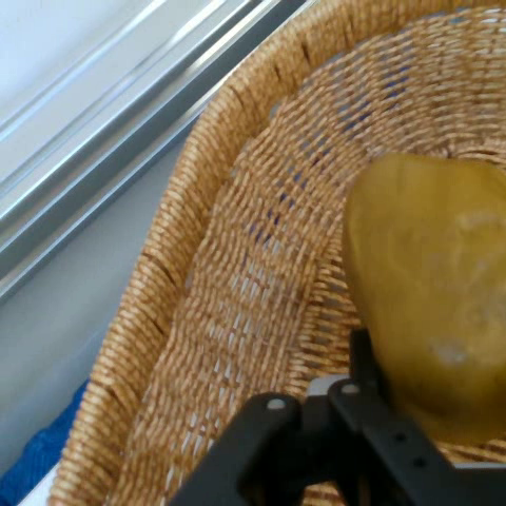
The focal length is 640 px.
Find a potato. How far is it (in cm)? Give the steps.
Location: (444, 255)
Edges: (434, 158), (459, 442)
Span in pixels = √((459 - 434)² + (442 - 158)²) = 285 px
Actual span ≈ 7.5 cm
Distance from the camera = focal length · actual span / span in pixels = 640 · 7.5 / 285 = 16.8 cm
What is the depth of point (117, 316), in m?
0.201
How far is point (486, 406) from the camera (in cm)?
15.0
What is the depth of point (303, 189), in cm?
28.2
